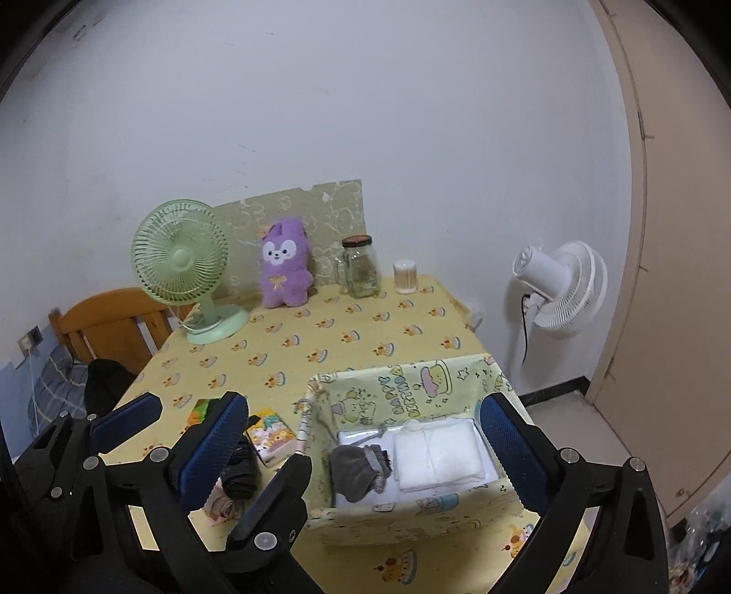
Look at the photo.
pixel x=262, y=466 distance to camera (metres): 0.293
pixel x=290, y=339 distance to camera (metres): 0.552
pixel x=352, y=458 distance to camera (metres): 0.250
pixel x=532, y=171 distance to camera (metres): 0.665
pixel x=485, y=305 distance to camera (metres): 0.861
pixel x=267, y=128 distance to camera (metres): 0.586
